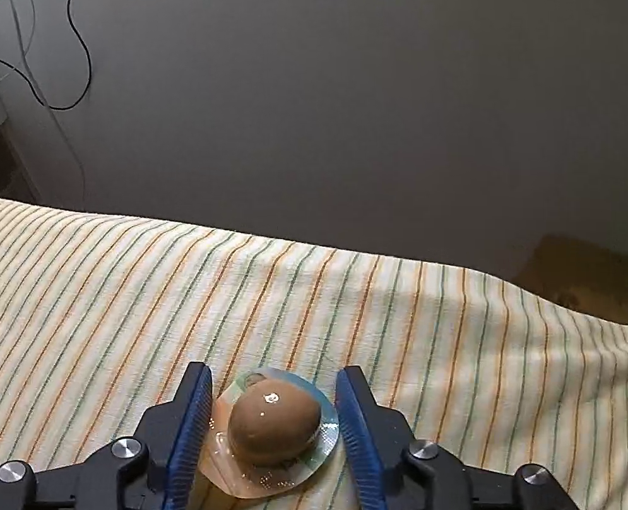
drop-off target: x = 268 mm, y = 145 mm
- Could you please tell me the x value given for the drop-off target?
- 268 mm
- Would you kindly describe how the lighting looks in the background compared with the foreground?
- The background wall is dim and shadowy, while the foreground is more brightly lit.
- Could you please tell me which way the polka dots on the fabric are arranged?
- The fabric actually has orange and green stripes rather than polka dots.
- How far is the spot at pixel x=320, y=159 from me, looking through this camera in cm? Round it.
- 52 centimetres
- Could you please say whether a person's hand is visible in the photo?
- No, there is no person's hand visible in the photo.
- What's the distance from my viewpoint to the spot at pixel x=567, y=105 in cm? Round it.
- 38 centimetres
- is the spot at x=331, y=100 more distant from the lens than the spot at pixel x=192, y=263
- yes
- camera to the spot at pixel x=229, y=8 distance pls
[cm] Round it.
- 37 centimetres
